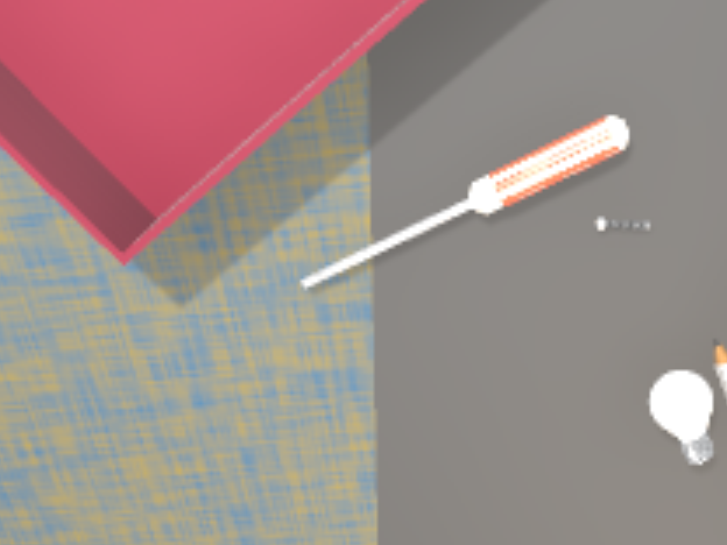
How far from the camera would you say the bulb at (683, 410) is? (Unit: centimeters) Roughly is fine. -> 33
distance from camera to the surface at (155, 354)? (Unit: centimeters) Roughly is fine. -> 37
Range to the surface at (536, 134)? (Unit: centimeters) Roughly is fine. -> 32
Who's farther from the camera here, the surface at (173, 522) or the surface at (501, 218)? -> surface at (173, 522)
